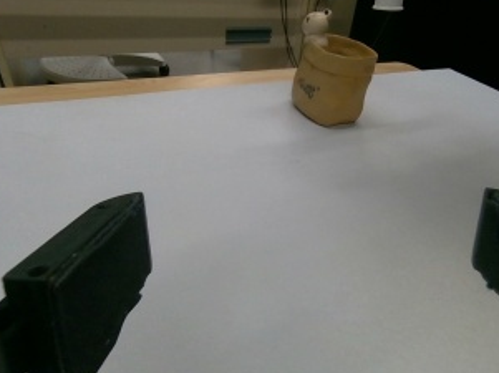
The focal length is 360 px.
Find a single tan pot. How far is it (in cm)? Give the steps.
Pixel: (334, 80)
Edge pixels: (297, 63), (372, 75)
Size in the image = sqrt((372 - 297)^2 + (75 - 63)^2) = 76 px
Actual size: about 8.1 cm
Distance from the camera = focal length * actual size / size in the image = 360 * 8.1 / 76 = 38.4 cm
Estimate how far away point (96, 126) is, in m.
0.333
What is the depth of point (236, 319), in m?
0.192
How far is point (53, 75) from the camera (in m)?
1.630
